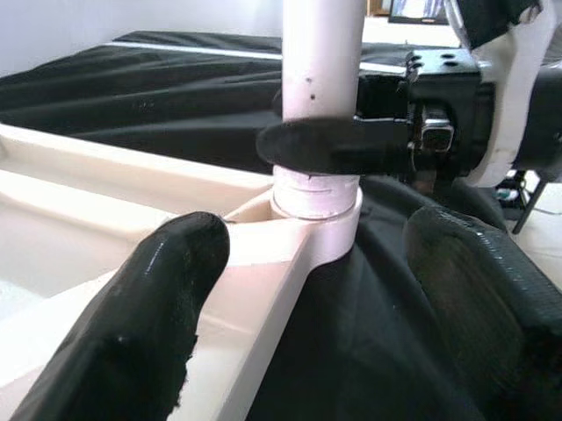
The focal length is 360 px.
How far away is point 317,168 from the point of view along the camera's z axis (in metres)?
0.182

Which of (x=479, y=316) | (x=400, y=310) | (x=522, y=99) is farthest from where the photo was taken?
(x=400, y=310)

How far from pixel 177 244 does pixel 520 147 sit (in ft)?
0.463

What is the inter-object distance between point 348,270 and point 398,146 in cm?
12.5

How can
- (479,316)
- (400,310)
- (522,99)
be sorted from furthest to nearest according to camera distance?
(400,310)
(522,99)
(479,316)

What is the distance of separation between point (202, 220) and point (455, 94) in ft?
0.375

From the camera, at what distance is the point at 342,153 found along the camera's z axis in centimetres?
17.1

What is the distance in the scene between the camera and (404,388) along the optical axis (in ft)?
0.630

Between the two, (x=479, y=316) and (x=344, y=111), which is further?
(x=344, y=111)

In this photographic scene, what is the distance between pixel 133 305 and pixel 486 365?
0.063 m

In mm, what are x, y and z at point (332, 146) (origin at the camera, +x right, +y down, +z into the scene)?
(23, -30, 171)

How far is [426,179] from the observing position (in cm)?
16.5

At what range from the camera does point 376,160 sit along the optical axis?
167mm

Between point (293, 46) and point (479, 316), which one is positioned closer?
point (479, 316)

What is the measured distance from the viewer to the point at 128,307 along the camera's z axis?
0.061 m

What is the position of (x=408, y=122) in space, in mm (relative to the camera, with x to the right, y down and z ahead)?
(55, -39, 159)

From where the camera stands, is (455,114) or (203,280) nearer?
(203,280)

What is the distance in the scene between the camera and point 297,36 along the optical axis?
0.170 meters

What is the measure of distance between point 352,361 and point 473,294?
15.5 centimetres

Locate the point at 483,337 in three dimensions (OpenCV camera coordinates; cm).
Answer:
(3.6, 2.3, 6.5)

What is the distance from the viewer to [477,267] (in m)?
0.068

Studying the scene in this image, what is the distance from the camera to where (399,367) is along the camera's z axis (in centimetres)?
20.1
